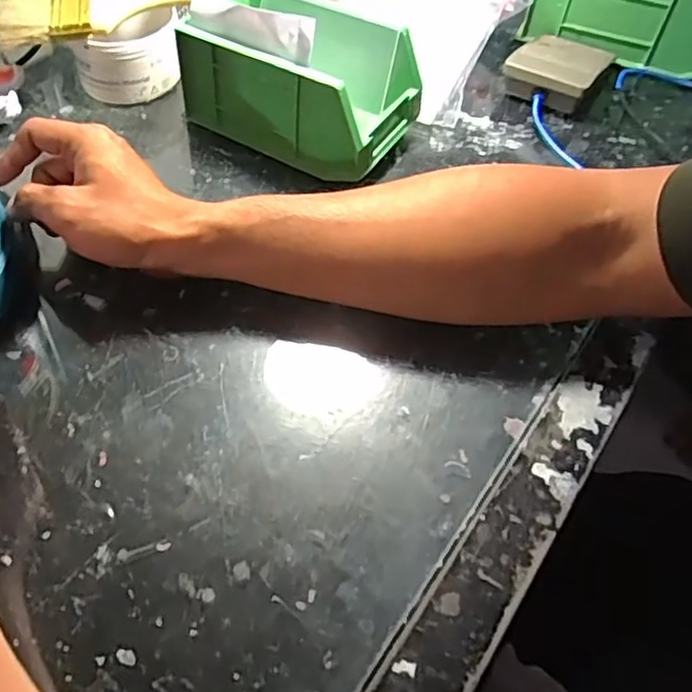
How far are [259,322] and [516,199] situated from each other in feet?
0.534

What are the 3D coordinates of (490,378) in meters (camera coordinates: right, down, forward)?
(0.078, 0.013, 0.388)

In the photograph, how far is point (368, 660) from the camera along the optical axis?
0.309 metres

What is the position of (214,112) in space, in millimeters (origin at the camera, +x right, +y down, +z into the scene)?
(-103, -184, 476)

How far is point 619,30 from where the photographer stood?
55.4cm

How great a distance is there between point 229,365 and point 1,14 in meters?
0.345

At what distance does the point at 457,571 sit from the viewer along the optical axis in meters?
0.333

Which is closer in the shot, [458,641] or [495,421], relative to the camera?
[458,641]

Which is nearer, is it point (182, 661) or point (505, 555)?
point (182, 661)

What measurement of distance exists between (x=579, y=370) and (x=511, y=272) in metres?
0.073

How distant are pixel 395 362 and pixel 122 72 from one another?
0.319m

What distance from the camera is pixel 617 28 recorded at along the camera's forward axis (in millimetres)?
553

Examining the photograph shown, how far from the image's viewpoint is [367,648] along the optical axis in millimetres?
311

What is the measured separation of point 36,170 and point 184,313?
133mm

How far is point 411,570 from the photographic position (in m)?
0.331

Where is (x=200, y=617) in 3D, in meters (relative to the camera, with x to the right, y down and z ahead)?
(-0.066, 0.114, 0.308)

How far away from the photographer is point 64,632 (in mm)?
299

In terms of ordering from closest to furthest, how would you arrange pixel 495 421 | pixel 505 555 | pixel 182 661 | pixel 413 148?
pixel 182 661
pixel 505 555
pixel 495 421
pixel 413 148

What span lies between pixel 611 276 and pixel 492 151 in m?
0.177

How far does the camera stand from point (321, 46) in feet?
1.618

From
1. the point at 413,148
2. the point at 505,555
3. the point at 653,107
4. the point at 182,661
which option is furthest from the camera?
the point at 653,107

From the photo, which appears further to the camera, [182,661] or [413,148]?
[413,148]

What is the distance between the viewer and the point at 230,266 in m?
0.377
